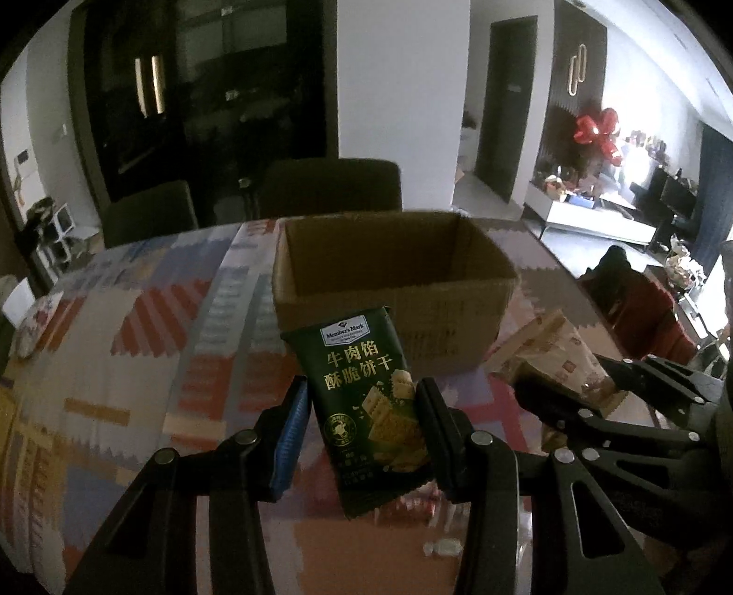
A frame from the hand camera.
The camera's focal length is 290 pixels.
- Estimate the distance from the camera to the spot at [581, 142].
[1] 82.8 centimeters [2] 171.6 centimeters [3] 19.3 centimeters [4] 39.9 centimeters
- [2]
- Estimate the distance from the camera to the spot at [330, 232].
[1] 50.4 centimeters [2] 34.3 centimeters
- [2]
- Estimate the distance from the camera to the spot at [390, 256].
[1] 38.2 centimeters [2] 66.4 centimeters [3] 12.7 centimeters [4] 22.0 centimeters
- [1]
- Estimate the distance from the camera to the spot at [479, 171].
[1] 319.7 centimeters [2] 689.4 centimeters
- [1]
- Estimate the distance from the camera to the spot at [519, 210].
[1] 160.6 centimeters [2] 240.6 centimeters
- [2]
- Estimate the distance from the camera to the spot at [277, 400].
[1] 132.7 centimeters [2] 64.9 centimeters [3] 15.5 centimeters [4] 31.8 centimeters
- [4]
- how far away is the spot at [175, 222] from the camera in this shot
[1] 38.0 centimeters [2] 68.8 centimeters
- [2]
